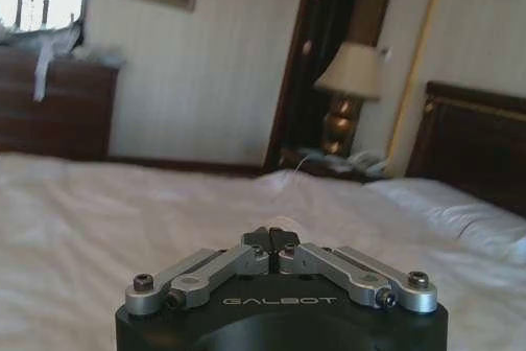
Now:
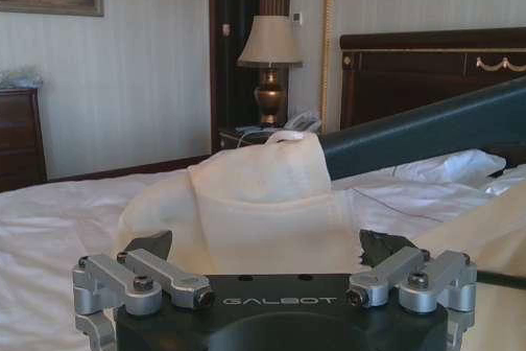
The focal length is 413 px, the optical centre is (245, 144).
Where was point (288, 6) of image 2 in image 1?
[377, 39]
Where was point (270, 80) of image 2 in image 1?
[343, 110]
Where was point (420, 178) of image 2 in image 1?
[488, 249]
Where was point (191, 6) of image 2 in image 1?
[278, 19]
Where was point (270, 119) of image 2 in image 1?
[334, 148]
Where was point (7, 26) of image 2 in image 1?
[106, 4]
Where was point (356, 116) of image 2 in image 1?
[424, 167]
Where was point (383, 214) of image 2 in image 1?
[449, 284]
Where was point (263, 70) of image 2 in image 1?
[338, 97]
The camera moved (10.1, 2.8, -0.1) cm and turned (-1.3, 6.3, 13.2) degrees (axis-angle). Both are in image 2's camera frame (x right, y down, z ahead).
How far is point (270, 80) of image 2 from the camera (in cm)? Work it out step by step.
Match in image 1: (343, 110)
Lens distortion: small
With the camera's turn undone = (343, 110) rotated by (1.3, -6.3, -13.2) degrees = (285, 85)
Shift in x = 285 - 270 = 15 px
Pixels from centre = 285 - 245 = 40 px
Depth = (focal length * move right - pixels from centre * move ahead) / shift = (413 * 10.1 - 40 * (-0.1)) / 15 = (4171.3 - (-4)) / 15 = 4175.3 / 15 = 278.4 cm
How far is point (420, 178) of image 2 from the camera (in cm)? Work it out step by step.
Match in image 1: (488, 249)
Lens distortion: small
With the camera's turn undone = (488, 249) rotated by (1.3, -6.3, -13.2) degrees = (445, 184)
Shift in x = 445 - 420 = 25 px
Pixels from centre = 445 - 245 = 200 px
Depth = (focal length * move right - pixels from centre * move ahead) / shift = (413 * 10.1 - 200 * (-0.1)) / 25 = (4171.3 - (-20)) / 25 = 4191.3 / 25 = 167.7 cm
